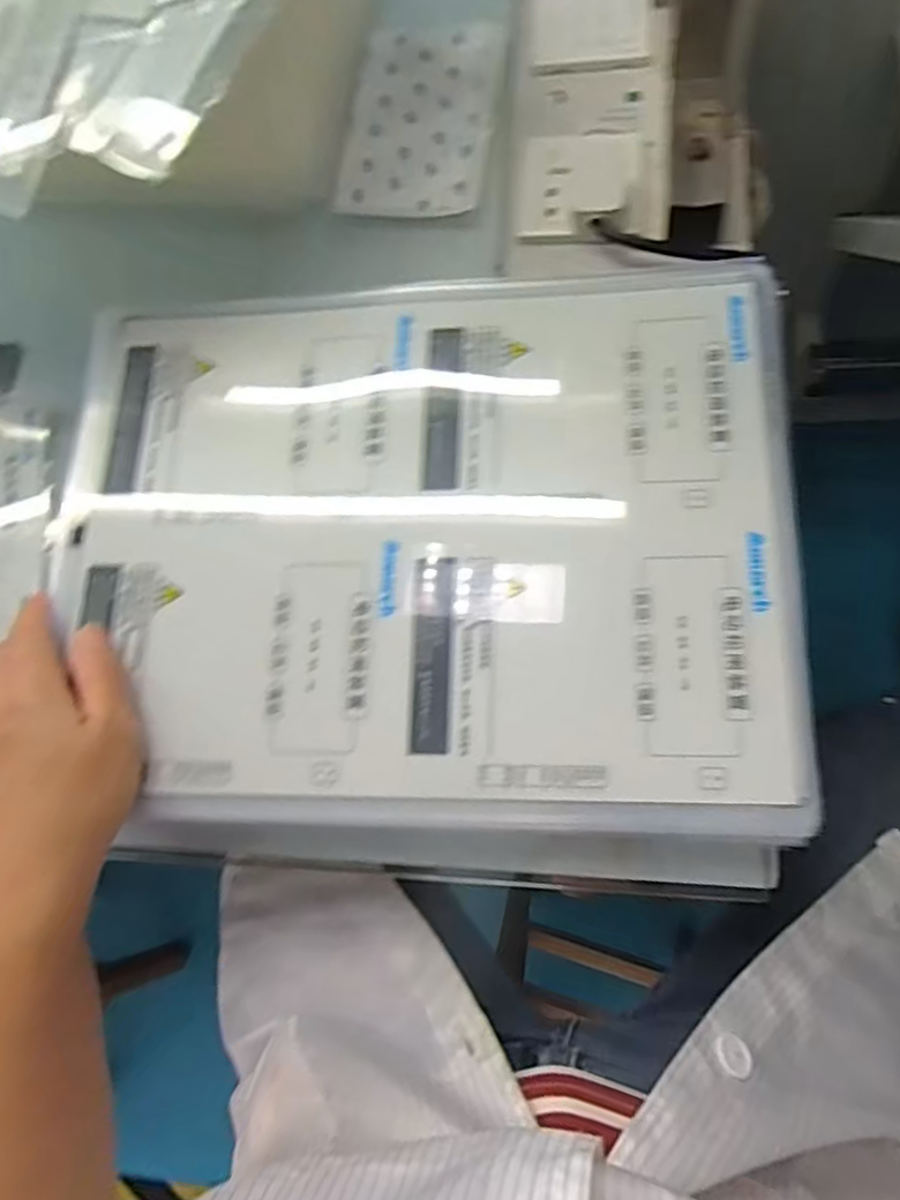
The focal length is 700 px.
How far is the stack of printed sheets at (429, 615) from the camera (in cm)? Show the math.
Edge pixels: (46, 576), (802, 576)
Actual span ≈ 39.0 cm
Span in pixels = 802 - 46 = 756 px
Distance from the camera = focal length × actual span / span in pixels = 700 × 39.0 / 756 = 36.1 cm
